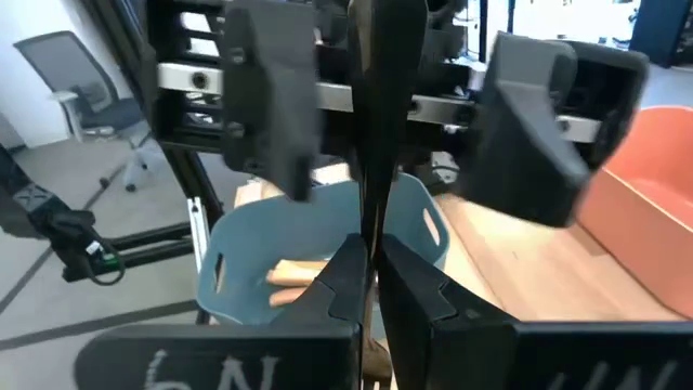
1. How far into the scene is point x=349, y=120, counting from the camera?
1: 14.2 centimeters 2: 57.3 centimeters 3: 114.9 centimeters 4: 28.5 centimeters
1: 14.2 centimeters
2. At what distance from the camera does point x=65, y=96 appear?
1: 248.7 centimeters 2: 113.3 centimeters
1: 248.7 centimeters
3. How far does point x=25, y=264 lie from the point of view of this shot?
1: 226.4 centimeters 2: 485.6 centimeters
1: 226.4 centimeters
4. Depth-wise, which is further back, point x=39, y=293 or point x=102, y=248?
1: point x=39, y=293 2: point x=102, y=248
1: point x=39, y=293
5. Does point x=572, y=104 sit beyond the 24 centimeters mark from the camera?
1: No 2: Yes
1: No
6. I want to know how far point x=434, y=198 is from point x=25, y=264.
1: 280.3 centimeters 2: 132.0 centimeters
1: 280.3 centimeters
7. Give the depth of point x=434, y=198 relative to the camera.
1: 61.4 centimeters 2: 257.8 centimeters 3: 159.8 centimeters 4: 99.1 centimeters
1: 61.4 centimeters
